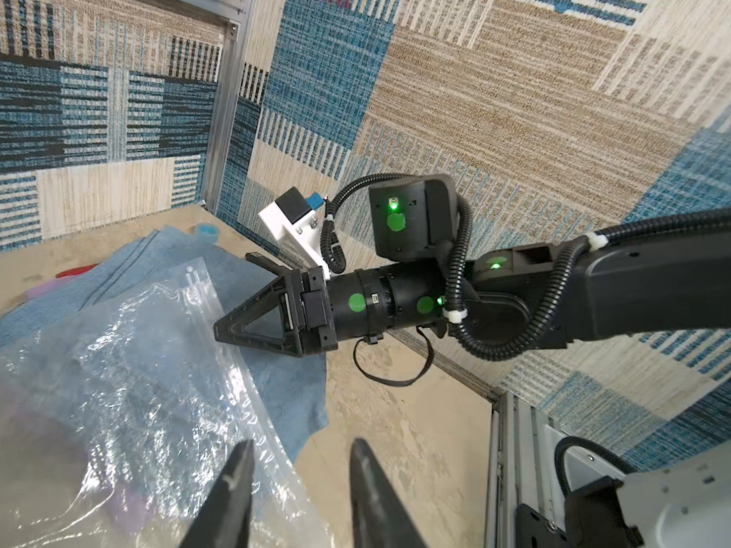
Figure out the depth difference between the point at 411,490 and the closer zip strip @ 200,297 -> 12.4 centimeters
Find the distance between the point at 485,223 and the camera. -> 59.3 centimeters
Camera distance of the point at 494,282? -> 28.6 centimeters
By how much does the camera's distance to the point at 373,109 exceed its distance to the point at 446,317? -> 30.3 centimeters
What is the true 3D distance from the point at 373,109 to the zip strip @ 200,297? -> 45.3 centimeters
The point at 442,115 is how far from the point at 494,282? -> 37.3 centimeters
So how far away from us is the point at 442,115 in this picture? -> 56.7 centimeters
